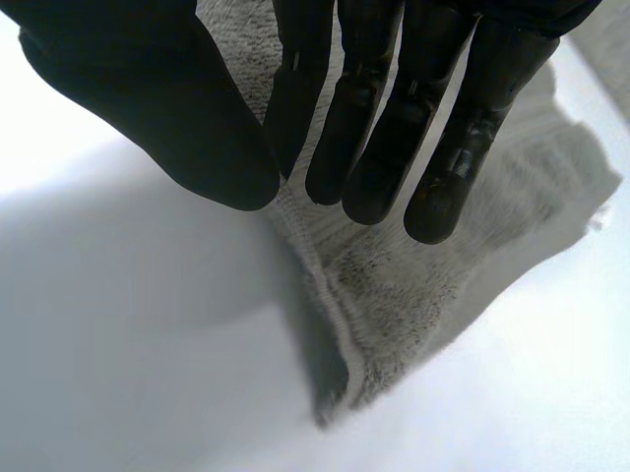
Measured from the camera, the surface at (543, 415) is 20.8cm away.
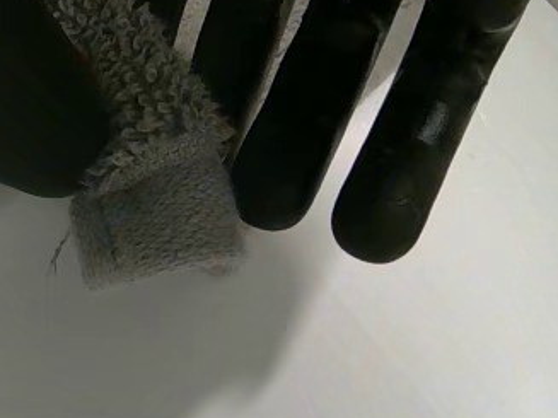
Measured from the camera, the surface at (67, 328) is 12.0cm away.
